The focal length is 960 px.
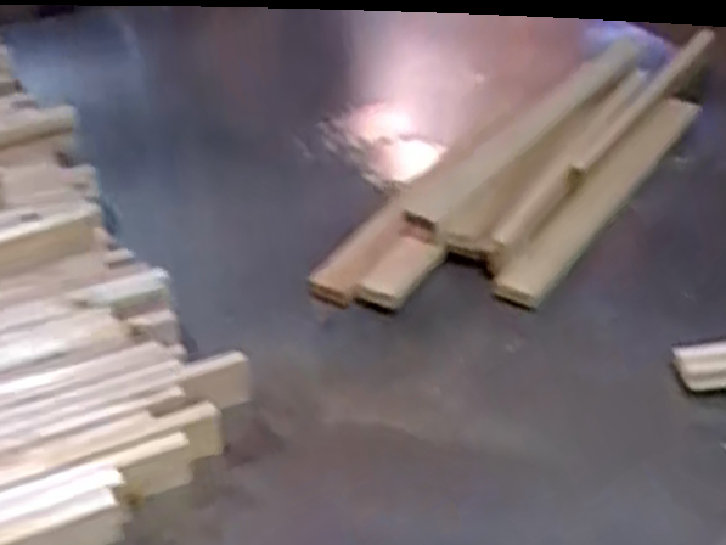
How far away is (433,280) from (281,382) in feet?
0.628

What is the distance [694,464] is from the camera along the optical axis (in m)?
0.701

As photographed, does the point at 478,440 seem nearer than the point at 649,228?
Yes

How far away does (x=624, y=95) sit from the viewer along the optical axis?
1085 millimetres

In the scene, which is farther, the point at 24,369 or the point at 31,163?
the point at 31,163

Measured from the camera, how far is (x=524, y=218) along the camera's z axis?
898 millimetres

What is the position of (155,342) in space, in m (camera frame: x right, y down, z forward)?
(-0.162, 0.054, 0.749)

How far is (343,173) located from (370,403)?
407 mm

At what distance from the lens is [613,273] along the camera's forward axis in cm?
85.4

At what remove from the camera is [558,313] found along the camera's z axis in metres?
0.789

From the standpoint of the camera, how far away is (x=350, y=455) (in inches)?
27.74

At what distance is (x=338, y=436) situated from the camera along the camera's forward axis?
0.712m

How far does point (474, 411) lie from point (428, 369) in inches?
1.95

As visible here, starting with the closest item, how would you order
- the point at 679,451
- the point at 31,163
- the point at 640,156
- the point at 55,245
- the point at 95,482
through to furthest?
the point at 95,482, the point at 679,451, the point at 55,245, the point at 31,163, the point at 640,156

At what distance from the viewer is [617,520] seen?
25.80 inches

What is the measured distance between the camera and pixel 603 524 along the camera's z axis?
65.5 cm

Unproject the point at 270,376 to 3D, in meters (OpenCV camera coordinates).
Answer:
(-0.071, 0.080, 0.740)

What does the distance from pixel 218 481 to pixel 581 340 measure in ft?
0.997

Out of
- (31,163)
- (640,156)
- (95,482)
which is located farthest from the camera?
(640,156)

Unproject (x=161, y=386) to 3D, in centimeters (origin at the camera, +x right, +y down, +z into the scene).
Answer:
(-14.8, 8.4, 70.7)

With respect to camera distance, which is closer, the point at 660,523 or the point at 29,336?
the point at 660,523

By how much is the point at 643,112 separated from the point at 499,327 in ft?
1.357

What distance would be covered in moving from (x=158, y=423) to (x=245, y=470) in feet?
0.238
